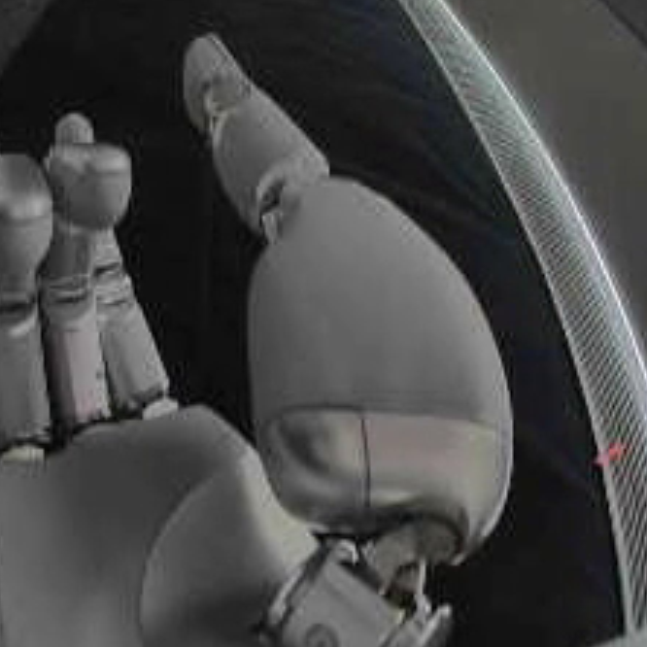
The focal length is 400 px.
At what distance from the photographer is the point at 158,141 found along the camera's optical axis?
0.896 m

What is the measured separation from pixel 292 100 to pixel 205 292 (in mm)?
734

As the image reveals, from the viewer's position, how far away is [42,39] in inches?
31.66

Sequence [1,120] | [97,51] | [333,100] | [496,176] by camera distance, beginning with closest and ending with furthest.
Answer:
[1,120] < [97,51] < [333,100] < [496,176]

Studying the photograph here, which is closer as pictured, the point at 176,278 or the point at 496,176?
the point at 176,278

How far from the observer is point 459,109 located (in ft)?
6.674

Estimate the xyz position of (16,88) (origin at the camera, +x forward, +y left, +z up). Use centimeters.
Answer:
(70.8, 78.2, 46.6)

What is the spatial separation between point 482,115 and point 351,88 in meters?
0.913

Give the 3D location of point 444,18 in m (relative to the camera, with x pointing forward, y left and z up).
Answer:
(2.255, -0.902, 1.481)

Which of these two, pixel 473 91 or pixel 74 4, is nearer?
pixel 74 4

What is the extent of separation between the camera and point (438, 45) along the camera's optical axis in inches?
91.21

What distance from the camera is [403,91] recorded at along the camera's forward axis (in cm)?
175.8

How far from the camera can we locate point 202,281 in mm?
805

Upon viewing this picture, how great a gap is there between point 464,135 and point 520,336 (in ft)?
3.110

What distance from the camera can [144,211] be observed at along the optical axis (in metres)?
0.794

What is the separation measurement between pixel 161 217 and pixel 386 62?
1521 mm

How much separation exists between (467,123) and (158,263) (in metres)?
1.823

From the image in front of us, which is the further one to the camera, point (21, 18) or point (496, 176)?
point (496, 176)

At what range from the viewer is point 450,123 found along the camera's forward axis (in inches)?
73.68

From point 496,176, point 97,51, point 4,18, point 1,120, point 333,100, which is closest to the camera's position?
point 4,18

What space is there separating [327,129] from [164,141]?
1.945 feet

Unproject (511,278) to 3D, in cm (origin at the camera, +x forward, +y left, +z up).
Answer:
(148.0, -72.0, 9.8)

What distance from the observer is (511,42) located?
1.815 metres
